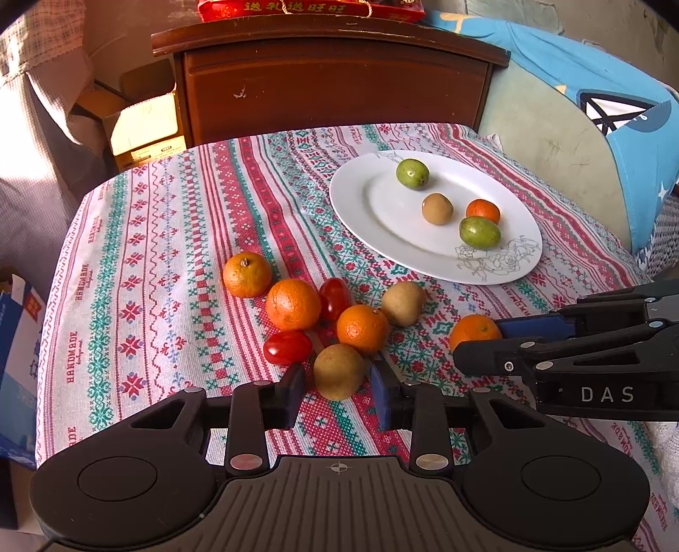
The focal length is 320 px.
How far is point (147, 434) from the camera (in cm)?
6.3
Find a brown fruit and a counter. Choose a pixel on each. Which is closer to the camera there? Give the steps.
Brown fruit: pixel (338, 371), depth ≈ 15.3 cm
Counter: pixel (178, 237), depth ≈ 23.7 cm
Depths: 15.3 < 23.7
Answer: brown fruit
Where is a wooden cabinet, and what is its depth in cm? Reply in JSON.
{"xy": [335, 85], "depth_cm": 33.4}
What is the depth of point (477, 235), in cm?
23.1
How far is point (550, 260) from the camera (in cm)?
25.6
